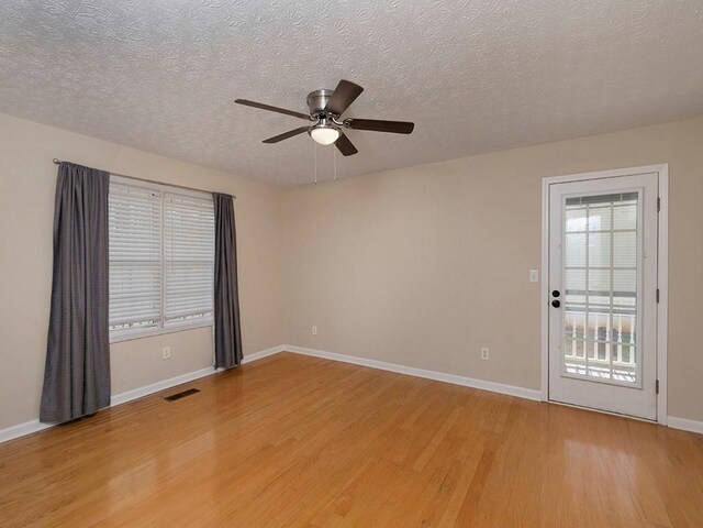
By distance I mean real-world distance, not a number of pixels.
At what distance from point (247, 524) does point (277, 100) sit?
2.62 metres

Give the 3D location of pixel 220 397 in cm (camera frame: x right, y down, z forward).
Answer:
(-136, 139, 339)

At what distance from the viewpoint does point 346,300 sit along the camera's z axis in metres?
4.59

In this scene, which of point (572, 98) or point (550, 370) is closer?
point (572, 98)

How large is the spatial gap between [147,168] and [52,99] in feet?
3.70

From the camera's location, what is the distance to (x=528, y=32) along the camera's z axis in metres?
1.66

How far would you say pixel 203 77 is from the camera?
2.05 meters

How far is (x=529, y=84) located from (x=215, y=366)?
427 centimetres

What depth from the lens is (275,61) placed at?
6.15 feet

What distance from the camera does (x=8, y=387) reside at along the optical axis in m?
2.58

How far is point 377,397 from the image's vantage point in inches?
133

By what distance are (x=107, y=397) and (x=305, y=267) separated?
2761 mm

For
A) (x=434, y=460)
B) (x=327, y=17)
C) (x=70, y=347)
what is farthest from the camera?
(x=70, y=347)

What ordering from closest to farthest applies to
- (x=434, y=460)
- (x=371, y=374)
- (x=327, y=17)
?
(x=327, y=17)
(x=434, y=460)
(x=371, y=374)

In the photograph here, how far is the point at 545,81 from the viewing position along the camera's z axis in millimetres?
2117

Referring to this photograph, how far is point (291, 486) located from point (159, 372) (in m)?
2.33

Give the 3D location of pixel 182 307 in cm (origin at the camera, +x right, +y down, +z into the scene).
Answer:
(-199, 51, 385)

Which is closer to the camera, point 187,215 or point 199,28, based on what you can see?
point 199,28

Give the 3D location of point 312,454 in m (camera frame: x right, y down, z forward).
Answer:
(-0.28, 1.39, 2.38)

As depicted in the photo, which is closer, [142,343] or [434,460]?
[434,460]

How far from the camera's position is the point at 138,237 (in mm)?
3428

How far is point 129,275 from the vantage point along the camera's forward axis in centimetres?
335

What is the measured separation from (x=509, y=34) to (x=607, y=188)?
2.05 metres
